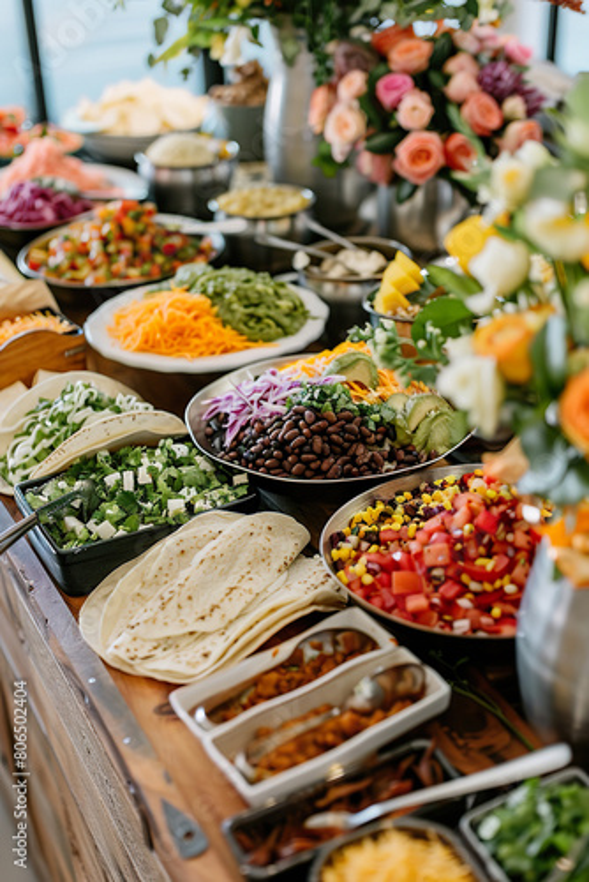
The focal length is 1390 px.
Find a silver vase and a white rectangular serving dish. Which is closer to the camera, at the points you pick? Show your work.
Silver vase: pixel (302, 140), depth ≈ 201.4 cm
White rectangular serving dish: pixel (305, 702), depth ≈ 109.5 cm
Comparison: 109.5 < 201.4
Answer: white rectangular serving dish
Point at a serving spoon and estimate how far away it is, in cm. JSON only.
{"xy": [450, 787], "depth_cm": 101.4}
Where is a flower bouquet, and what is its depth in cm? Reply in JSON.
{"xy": [427, 104], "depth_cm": 174.4}
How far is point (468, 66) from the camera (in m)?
1.756
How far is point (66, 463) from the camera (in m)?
1.377
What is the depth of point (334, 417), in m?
1.331
